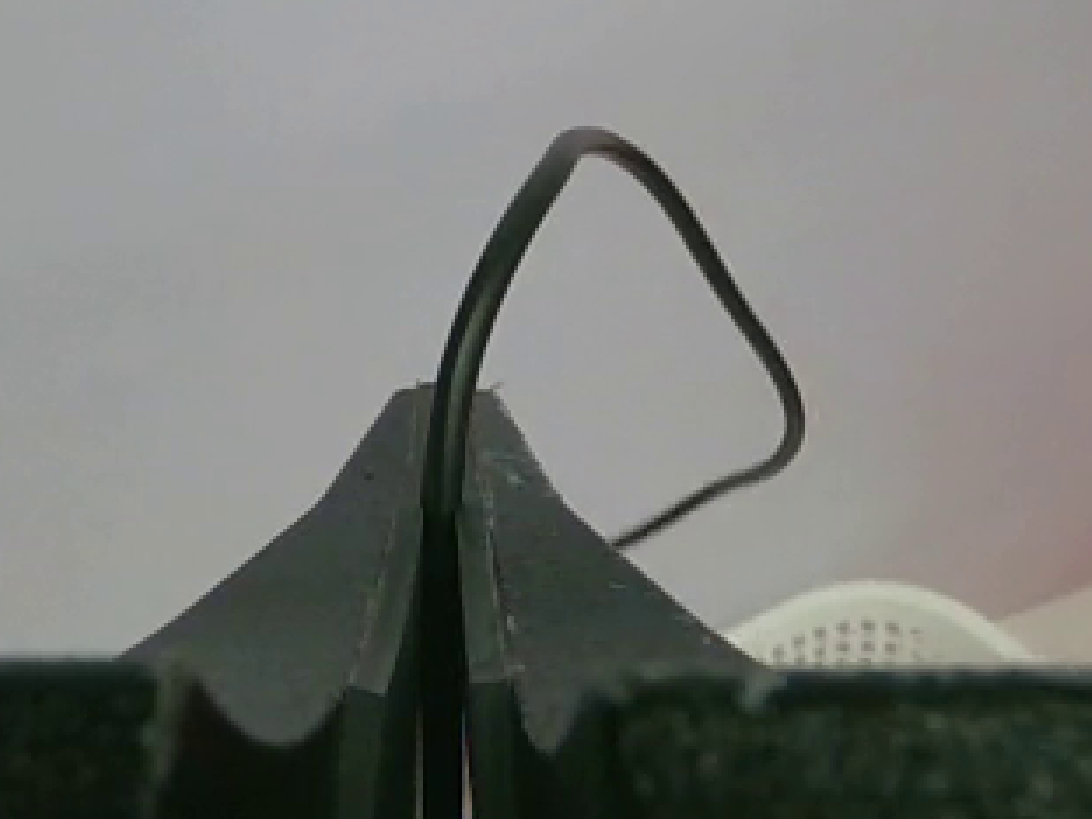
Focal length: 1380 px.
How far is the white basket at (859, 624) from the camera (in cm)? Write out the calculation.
Real span ≈ 11.5 cm
Edges: (743, 624), (992, 624)
Span in the image = 992 - 743 = 249 px
Distance = focal length × real span / span in the image = 1380 × 11.5 / 249 = 63.7 cm
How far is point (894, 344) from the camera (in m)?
0.59
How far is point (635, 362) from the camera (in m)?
0.55
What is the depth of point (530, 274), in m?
0.51
